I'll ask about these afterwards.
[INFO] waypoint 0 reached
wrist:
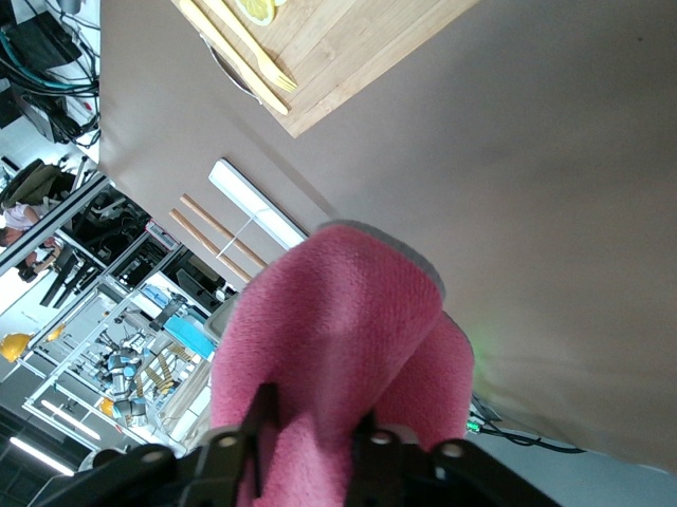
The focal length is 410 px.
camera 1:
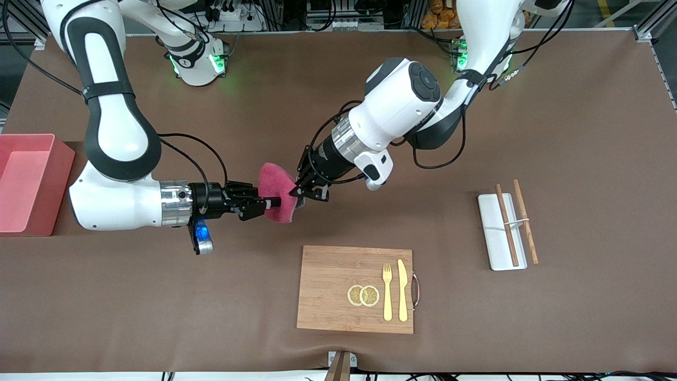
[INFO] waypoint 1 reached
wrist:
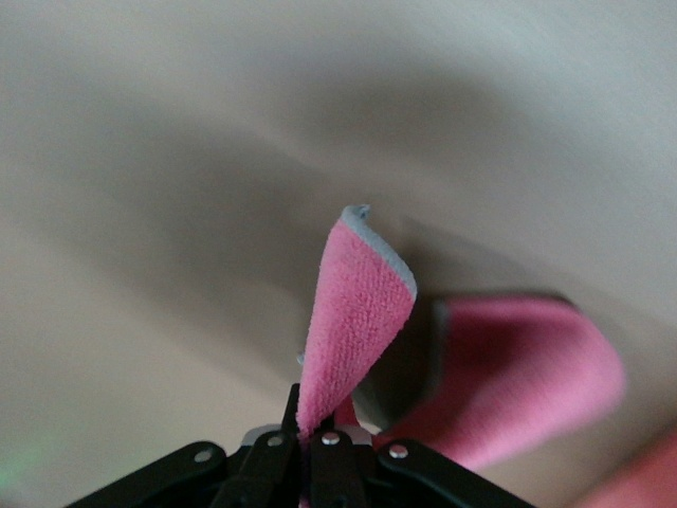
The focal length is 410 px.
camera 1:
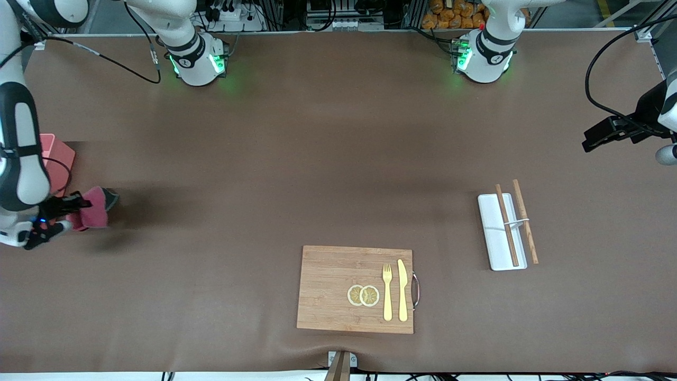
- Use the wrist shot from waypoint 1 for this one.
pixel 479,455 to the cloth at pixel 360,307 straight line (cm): 11.5
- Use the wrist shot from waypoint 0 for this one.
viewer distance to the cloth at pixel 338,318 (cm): 14.4
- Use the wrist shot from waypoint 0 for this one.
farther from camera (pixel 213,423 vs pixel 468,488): pixel 213,423
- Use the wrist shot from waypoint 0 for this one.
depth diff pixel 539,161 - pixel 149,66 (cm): -25.5
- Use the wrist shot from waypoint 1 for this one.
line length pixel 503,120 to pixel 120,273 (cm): 24.3
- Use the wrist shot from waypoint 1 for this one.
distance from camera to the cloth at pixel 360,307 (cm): 13.7
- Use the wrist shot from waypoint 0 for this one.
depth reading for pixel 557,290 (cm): 51.2
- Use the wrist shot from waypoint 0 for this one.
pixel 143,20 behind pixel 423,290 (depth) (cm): 41.4
